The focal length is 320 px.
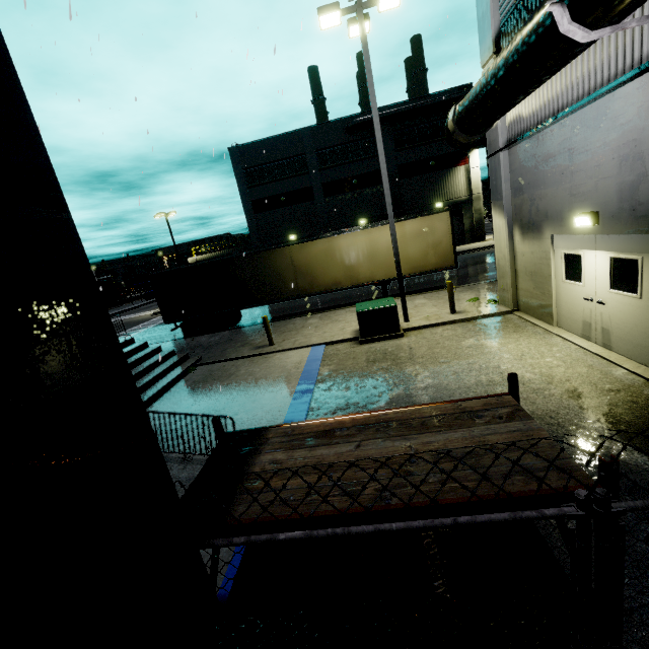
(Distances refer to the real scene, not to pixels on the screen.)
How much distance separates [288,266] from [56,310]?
14.5 m

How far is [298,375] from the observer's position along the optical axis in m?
9.38

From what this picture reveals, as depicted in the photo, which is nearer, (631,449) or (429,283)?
(631,449)

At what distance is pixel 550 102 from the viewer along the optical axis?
742cm

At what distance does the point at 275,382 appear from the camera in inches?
364

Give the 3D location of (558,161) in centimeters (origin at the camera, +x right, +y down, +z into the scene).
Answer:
(540, -376, 750)

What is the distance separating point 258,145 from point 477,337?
109 ft

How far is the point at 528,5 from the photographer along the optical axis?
7.54m

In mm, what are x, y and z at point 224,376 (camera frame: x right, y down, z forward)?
(-3271, 1710, 10625)

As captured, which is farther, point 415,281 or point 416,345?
point 415,281

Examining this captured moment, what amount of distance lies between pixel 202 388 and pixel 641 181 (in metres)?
11.1

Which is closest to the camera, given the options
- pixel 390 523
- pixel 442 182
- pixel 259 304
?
pixel 390 523

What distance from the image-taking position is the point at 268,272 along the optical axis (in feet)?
53.3

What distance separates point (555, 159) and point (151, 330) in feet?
84.2

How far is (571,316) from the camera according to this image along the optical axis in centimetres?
818

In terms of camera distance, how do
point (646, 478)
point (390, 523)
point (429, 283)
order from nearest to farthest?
point (390, 523)
point (646, 478)
point (429, 283)

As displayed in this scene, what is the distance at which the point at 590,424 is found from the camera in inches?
200

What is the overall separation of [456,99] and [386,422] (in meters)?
37.4

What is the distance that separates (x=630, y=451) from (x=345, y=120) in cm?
3629

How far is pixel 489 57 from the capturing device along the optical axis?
933 centimetres

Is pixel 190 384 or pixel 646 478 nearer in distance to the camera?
pixel 646 478

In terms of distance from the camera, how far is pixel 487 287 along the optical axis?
47.4 ft

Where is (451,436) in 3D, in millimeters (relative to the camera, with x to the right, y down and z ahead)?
(878, 773, 2238)
